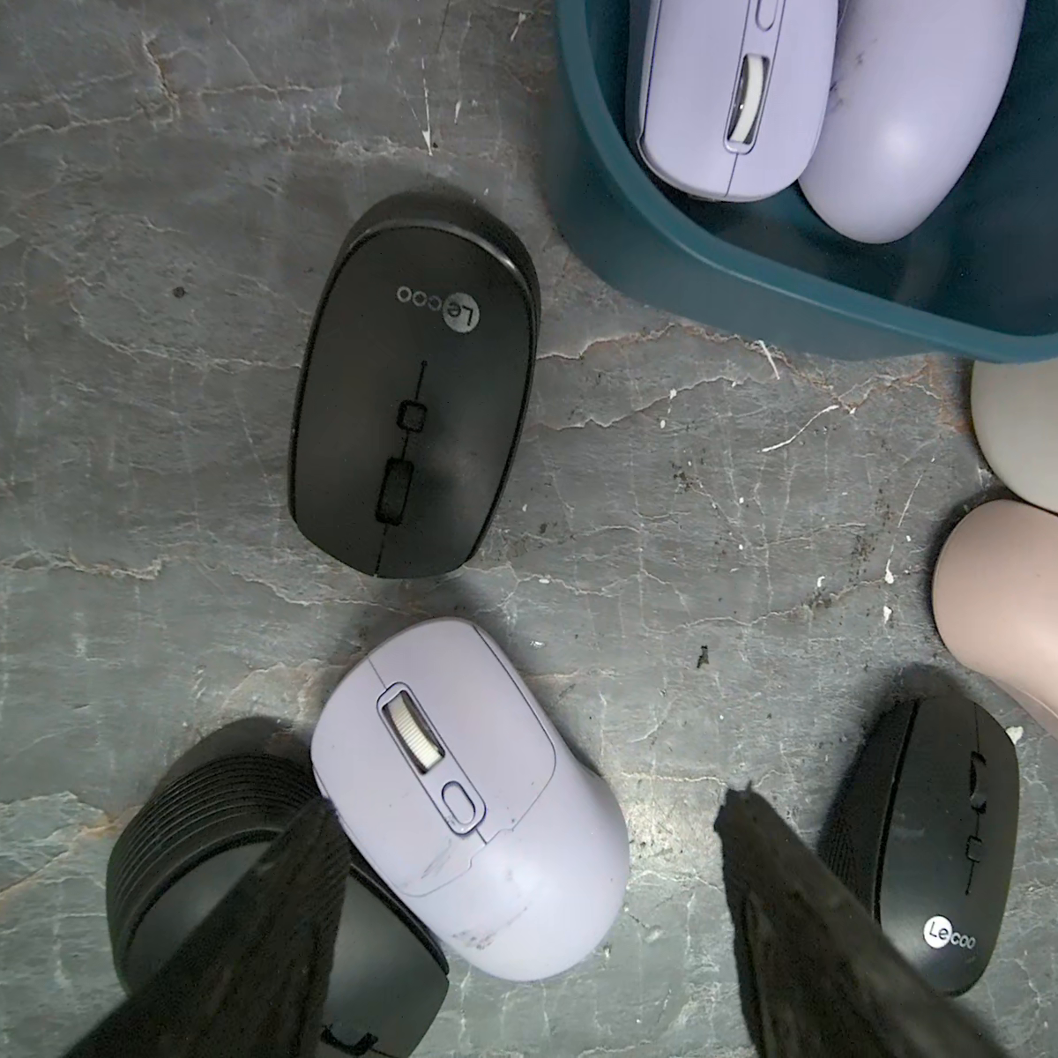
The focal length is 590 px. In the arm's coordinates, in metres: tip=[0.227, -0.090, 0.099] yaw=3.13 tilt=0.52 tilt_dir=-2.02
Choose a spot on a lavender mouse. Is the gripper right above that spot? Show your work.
Lavender mouse: at (469, 805)
Spot straight below the gripper: (481, 713)
Offset right in the image ≈ -0.004 m
Offset up in the image ≈ -0.020 m
Image right, in the arm's axes = (cos(yaw), sin(yaw)) = (cos(3.13), sin(3.13)) = (-1.000, 0.012)
Image up, in the arm's axes = (-sin(yaw), cos(yaw)) = (-0.012, -1.000)
Move = offset right · image right + offset up · image up = -0.004 · (-1.000, 0.012) + (-0.020) · (-0.012, -1.000) = (0.004, 0.020) m
Target = tip + move = (0.227, -0.090) + (0.004, 0.020) = (0.231, -0.070) m
Distance to move = √(0.004² + 0.020²) = 0.02040 m
Lined up (within 0.02 m)? 0.02040 ≥ 0.02, so no
